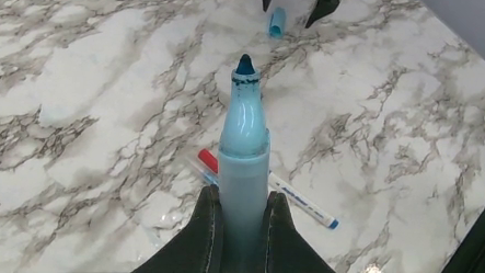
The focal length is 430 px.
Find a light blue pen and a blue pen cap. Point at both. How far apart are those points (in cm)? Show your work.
Light blue pen: pixel (244, 144), depth ≈ 11.2 cm
Blue pen cap: pixel (278, 20), depth ≈ 57.6 cm
Gap across the image ≈ 17.0 cm
Depth gap = 57.6 - 11.2 = 46.4 cm
Total distance = √(gap across the image² + depth gap²) = √(17.0² + 46.4²) = 49.4 cm
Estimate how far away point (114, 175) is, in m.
0.429
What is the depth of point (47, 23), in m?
0.490
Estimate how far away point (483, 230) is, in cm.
53.6
